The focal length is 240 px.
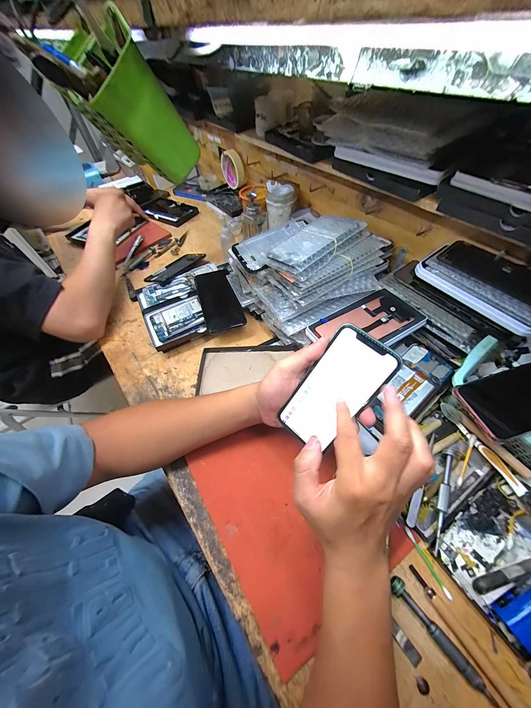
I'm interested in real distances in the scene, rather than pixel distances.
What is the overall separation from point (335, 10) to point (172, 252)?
623 millimetres

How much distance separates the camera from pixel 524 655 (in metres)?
0.237

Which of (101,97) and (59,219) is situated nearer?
(101,97)

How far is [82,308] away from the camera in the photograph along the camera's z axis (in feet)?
1.450

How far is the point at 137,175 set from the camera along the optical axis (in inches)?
33.84

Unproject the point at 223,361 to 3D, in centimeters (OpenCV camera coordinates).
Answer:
(-7.7, 1.4, 44.4)

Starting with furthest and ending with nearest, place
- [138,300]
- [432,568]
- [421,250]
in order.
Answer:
1. [138,300]
2. [421,250]
3. [432,568]

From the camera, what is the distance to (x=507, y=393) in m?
0.368

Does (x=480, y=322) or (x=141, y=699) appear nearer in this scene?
(x=141, y=699)

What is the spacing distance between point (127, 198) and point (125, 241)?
118 mm

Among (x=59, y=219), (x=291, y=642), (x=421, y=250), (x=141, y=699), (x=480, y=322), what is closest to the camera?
(x=141, y=699)

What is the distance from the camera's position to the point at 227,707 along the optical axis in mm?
311

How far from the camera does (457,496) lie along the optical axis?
319mm

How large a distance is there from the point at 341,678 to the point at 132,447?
0.983ft

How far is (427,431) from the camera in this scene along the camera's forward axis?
0.356m

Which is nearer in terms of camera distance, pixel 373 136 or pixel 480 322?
pixel 373 136

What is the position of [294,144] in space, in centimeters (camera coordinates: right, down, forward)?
(5.8, -42.2, 49.3)

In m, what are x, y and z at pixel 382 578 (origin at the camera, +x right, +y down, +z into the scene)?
(0.107, 0.205, 0.224)

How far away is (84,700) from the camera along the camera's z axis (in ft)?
0.657

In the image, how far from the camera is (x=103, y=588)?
0.273 m

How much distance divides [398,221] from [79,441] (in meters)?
0.619

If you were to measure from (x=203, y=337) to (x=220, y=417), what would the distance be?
21.6 centimetres

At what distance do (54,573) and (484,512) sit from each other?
0.486m
